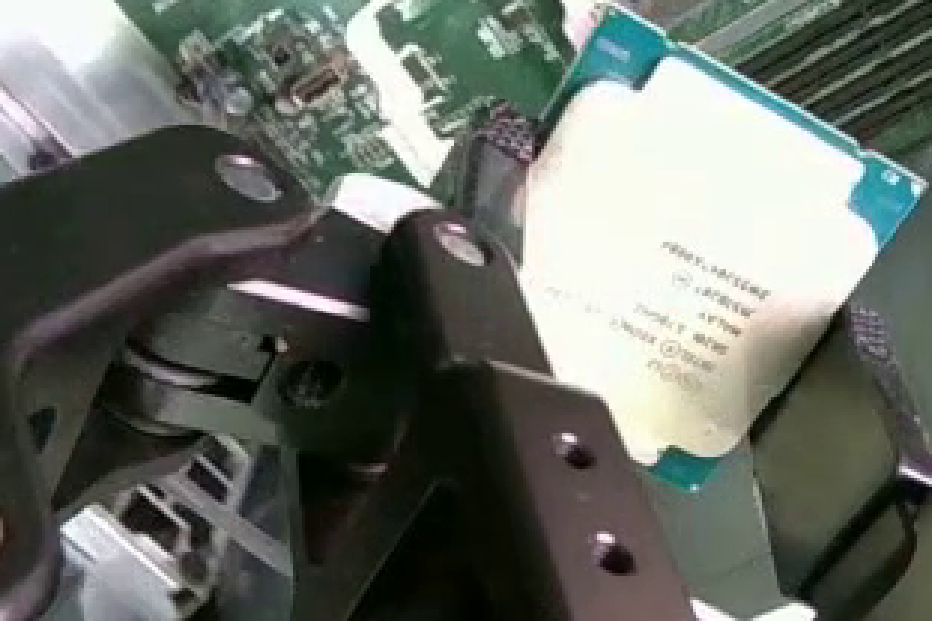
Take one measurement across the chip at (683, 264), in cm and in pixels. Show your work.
True span ≈ 4.2 cm
Edges: (526, 173), (818, 343)
Span in the image = √((818 - 526)² + (343 - 173)²) = 338 px
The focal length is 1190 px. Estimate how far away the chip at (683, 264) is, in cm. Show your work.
Distance = focal length · true span / span in the image = 1190 · 4.2 / 338 = 14.8 cm
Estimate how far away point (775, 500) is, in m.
0.14
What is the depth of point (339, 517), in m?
0.11
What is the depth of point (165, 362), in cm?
10.5
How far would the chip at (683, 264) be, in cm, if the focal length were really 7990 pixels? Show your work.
Distance = focal length · true span / span in the image = 7990 · 4.2 / 338 = 99.3 cm
